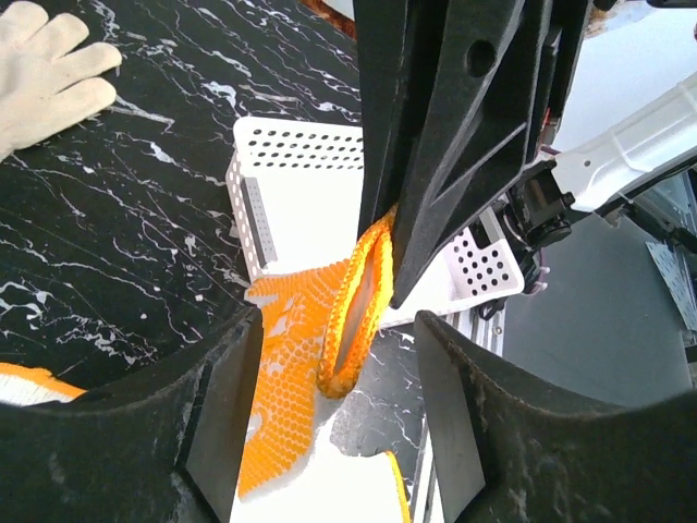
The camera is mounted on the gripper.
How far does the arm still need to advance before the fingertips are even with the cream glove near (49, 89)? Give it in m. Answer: around 0.290 meters
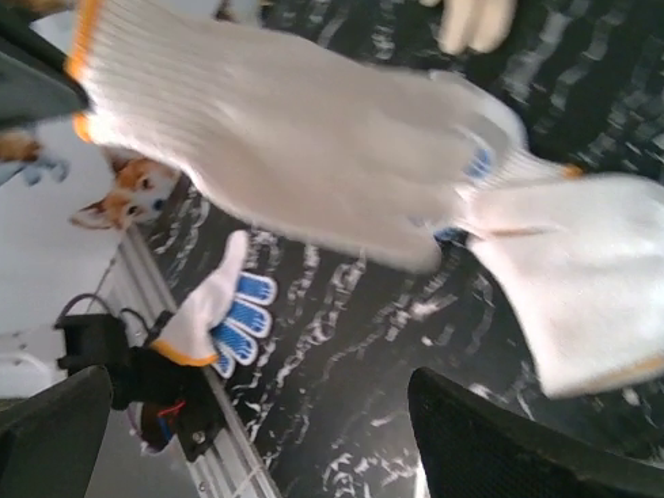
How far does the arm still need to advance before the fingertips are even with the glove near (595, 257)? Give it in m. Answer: around 0.140 meters
